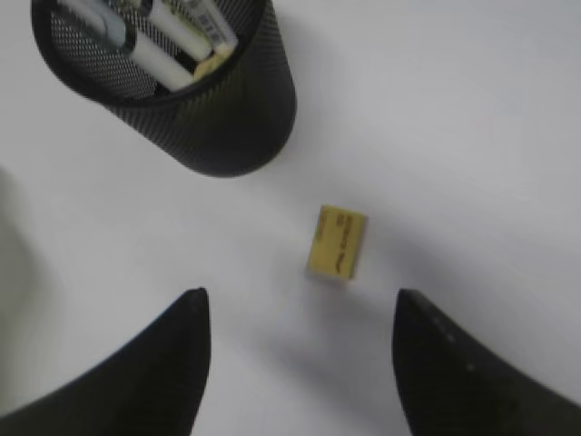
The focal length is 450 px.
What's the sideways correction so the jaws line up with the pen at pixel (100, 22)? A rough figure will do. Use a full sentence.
The off-center distance of the pen at pixel (100, 22) from the gripper centerline is 7 cm left.
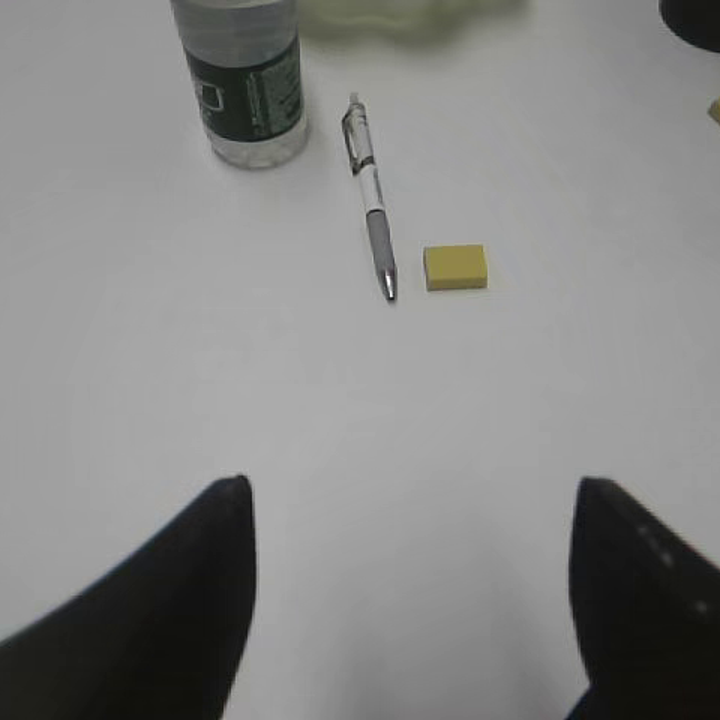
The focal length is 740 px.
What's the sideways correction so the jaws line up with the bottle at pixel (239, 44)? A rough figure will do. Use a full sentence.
The off-center distance of the bottle at pixel (239, 44) from the gripper centerline is 8 cm left.
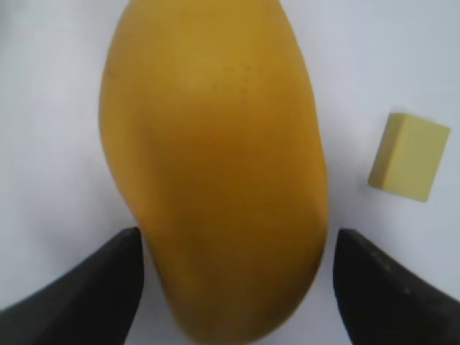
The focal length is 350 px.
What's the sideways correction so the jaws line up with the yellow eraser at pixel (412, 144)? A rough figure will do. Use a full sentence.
The off-center distance of the yellow eraser at pixel (412, 144) from the gripper centerline is 7 cm right.
